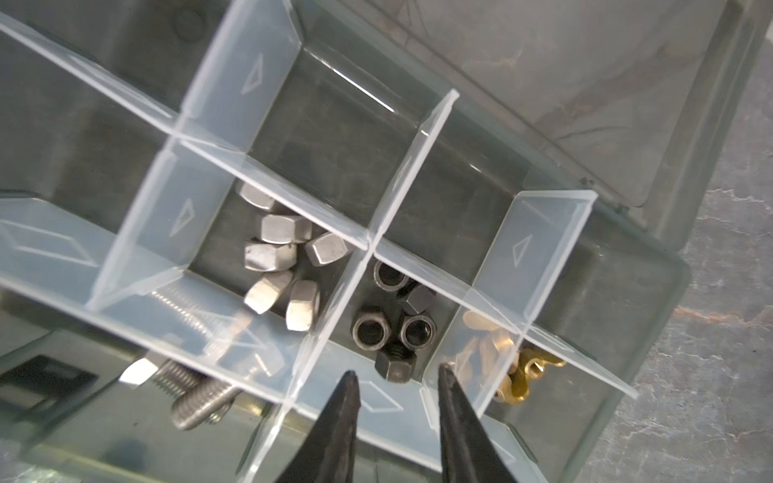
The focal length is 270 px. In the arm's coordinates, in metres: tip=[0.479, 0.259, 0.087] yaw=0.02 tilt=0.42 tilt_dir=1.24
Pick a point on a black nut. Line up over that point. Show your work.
Black nut: pixel (395, 359)
Spot straight below the gripper: (384, 323)
Offset right in the image ≈ 0.006 m
Offset up in the image ≈ -0.016 m
Image right, in the arm's axes = (cos(yaw), sin(yaw)) = (cos(0.02), sin(0.02)) = (1.000, 0.020)
Image up, in the arm's axes = (-sin(yaw), cos(yaw)) = (-0.020, 1.000)
Move = offset right × image right + offset up × image up = 0.006 × (1.000, 0.020) + (-0.016) × (-0.020, 1.000) = (0.006, -0.016) m
New position = tip + move = (0.479, 0.259) + (0.006, -0.016) = (0.485, 0.243) m
Distance to move = √(0.006² + (-0.016)²) = 0.017 m
Lined up already (within 0.02 m)? 0.017 < 0.02, so yes
